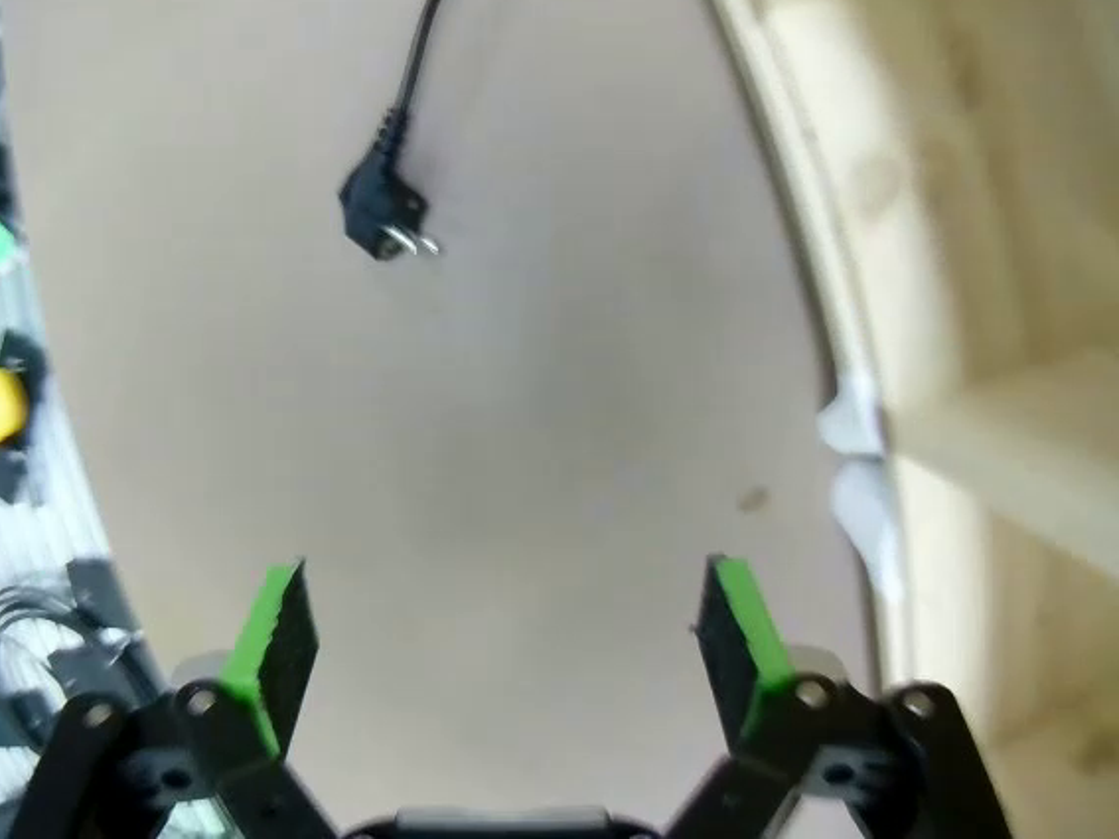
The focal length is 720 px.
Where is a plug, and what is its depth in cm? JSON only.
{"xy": [383, 212], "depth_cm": 31.0}
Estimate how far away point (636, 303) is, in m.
0.330
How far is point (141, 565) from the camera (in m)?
0.373
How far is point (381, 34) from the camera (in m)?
0.330
